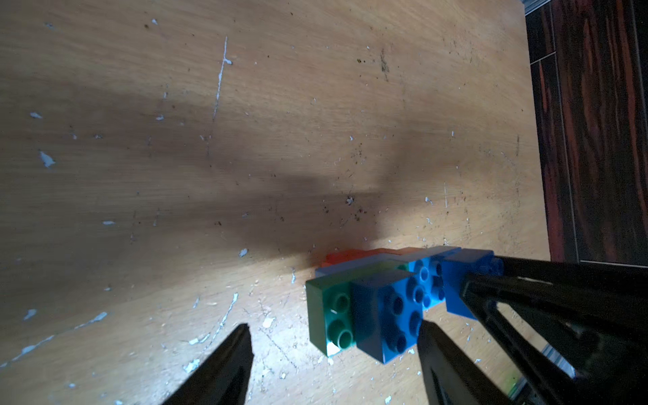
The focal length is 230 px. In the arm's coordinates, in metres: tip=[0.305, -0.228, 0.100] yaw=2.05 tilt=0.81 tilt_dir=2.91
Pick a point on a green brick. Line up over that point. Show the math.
Green brick: at (331, 316)
Where the gripper would land: (320, 326)
Offset right in the picture ≈ 0.004 m
Offset up in the picture ≈ 0.004 m
Picture right, in the arm's axes = (cos(yaw), sin(yaw)) = (cos(2.05), sin(2.05)) = (-0.461, 0.887)
Picture up, in the arm's axes = (-sin(yaw), cos(yaw)) = (-0.887, -0.461)
Move = offset right × picture right + offset up × picture up = 0.004 × (-0.461, 0.887) + 0.004 × (-0.887, -0.461) = (-0.005, 0.002) m
New position = tip + move = (0.305, -0.228) + (-0.005, 0.002) = (0.300, -0.226) m
Distance to move = √((-0.005)² + 0.002²) = 0.005 m
Lined up to begin with (within 0.02 m)? 0.005 < 0.02, so yes
